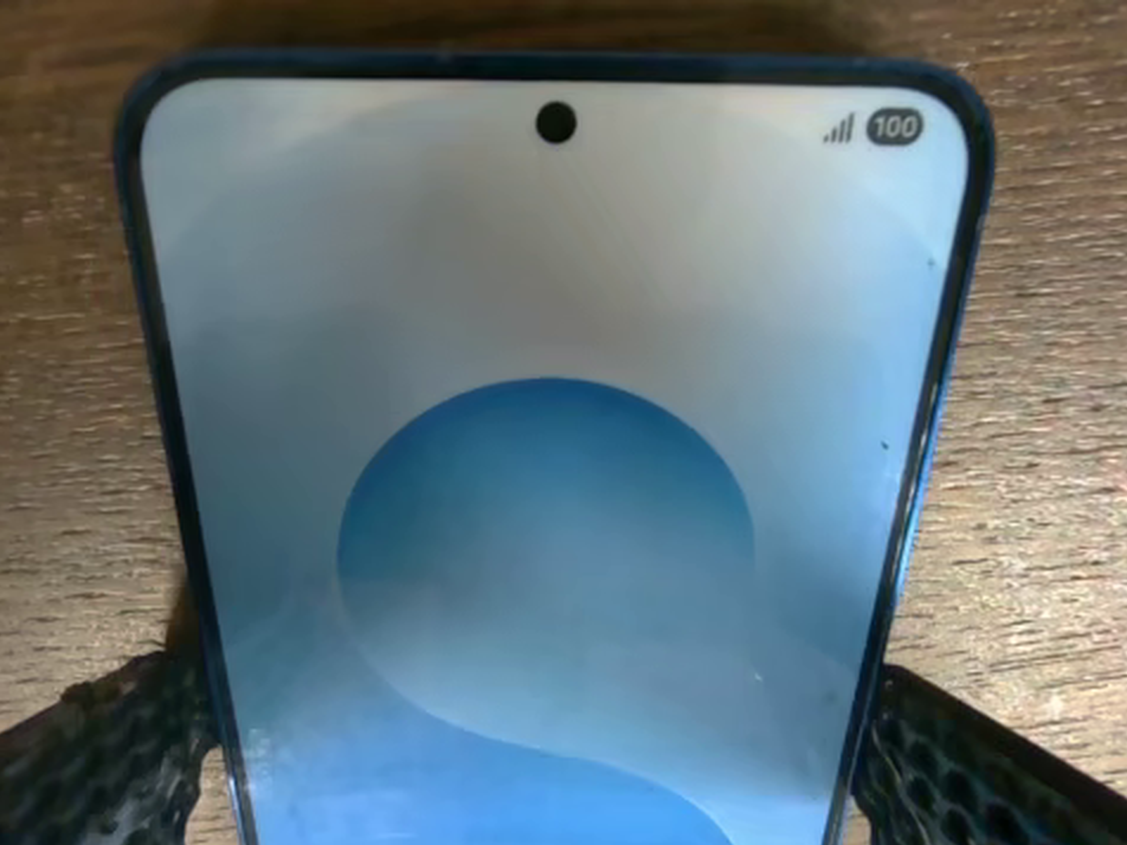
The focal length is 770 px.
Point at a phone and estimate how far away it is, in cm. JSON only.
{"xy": [552, 287], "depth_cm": 6.6}
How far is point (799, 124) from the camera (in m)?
0.061
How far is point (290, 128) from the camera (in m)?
0.062
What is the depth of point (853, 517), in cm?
7.4
